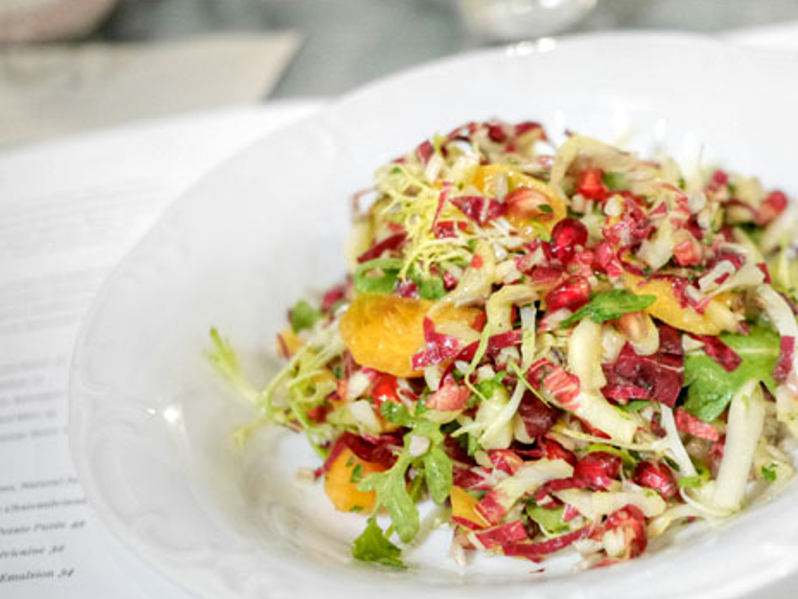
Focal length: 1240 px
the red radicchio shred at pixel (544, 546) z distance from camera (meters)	0.32
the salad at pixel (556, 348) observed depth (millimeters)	323
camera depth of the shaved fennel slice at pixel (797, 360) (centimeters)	33
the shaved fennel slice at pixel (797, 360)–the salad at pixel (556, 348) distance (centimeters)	6
